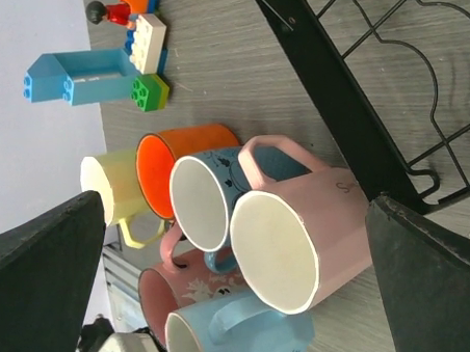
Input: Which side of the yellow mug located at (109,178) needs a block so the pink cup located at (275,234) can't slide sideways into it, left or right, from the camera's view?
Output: Right
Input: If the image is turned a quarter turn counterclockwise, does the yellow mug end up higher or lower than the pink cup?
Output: Lower
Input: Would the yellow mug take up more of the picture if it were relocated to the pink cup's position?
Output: Yes
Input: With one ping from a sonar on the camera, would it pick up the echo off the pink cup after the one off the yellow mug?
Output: No
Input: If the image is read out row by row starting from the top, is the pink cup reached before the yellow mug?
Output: No
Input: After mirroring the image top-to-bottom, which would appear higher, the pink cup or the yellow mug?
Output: The pink cup
